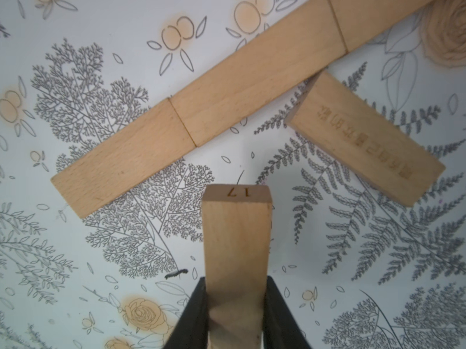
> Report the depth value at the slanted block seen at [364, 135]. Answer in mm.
Estimated at 91 millimeters.
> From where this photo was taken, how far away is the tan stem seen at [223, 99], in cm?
8.8 centimeters or so.
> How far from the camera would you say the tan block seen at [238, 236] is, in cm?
I'd say 7.3 centimeters.
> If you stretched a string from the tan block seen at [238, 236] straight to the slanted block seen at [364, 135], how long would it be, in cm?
Straight line: 7.3 centimeters.
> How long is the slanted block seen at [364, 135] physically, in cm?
Maybe 7.7 centimeters.
